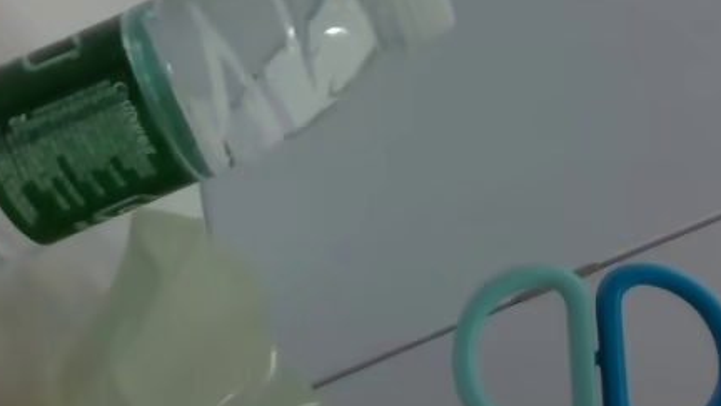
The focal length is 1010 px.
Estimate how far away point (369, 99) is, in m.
0.69
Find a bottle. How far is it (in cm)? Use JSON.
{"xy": [181, 87], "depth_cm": 29.9}
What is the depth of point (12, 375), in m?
0.33
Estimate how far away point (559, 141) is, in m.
0.60
